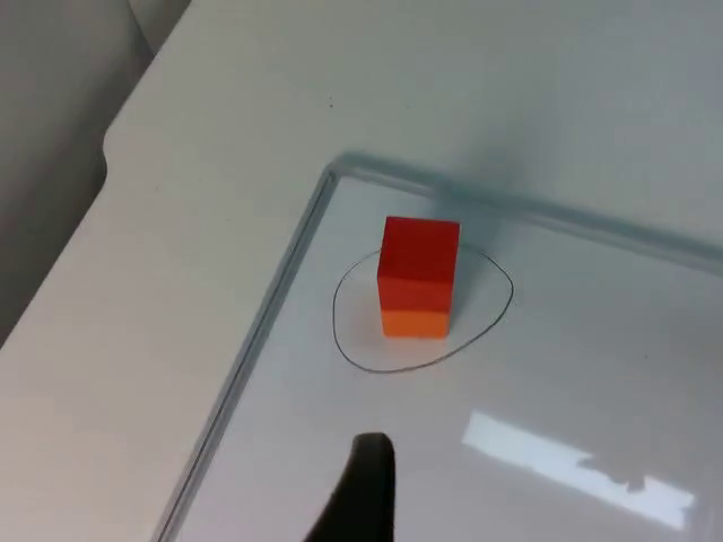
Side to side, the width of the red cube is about 1.9 inches.
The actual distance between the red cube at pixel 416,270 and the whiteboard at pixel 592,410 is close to 6.9 inches.
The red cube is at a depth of 17.8 inches.
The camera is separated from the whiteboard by 20.0 inches.
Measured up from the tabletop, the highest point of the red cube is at 4.2 inches.
